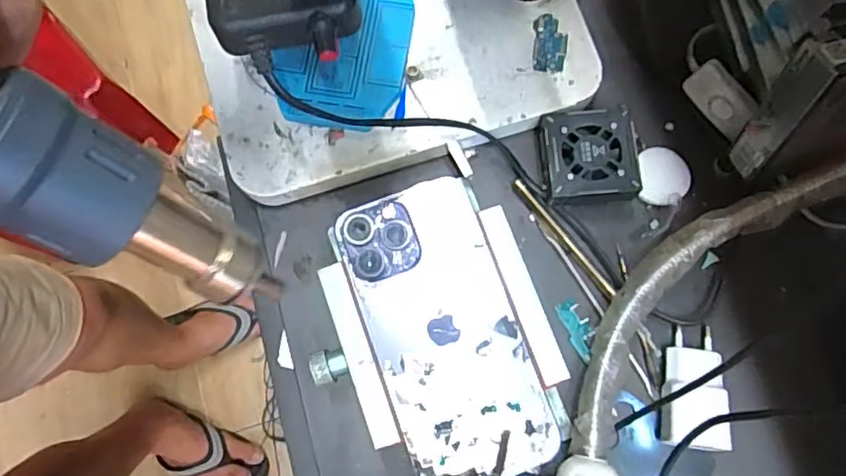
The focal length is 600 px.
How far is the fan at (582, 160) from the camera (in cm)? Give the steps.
Endpoints: (538, 151), (638, 151)
True size ≈ 6.6 cm
Size in the image = 638 - 538 = 100 px
Distance from the camera = focal length · true size / size in the image = 600 · 6.6 / 100 = 39.6 cm
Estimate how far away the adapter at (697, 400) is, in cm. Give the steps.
Endpoints: (705, 325), (705, 450)
True size ≈ 7.6 cm
Size in the image = 450 - 325 = 125 px
Distance from the camera = focal length · true size / size in the image = 600 · 7.6 / 125 = 36.5 cm
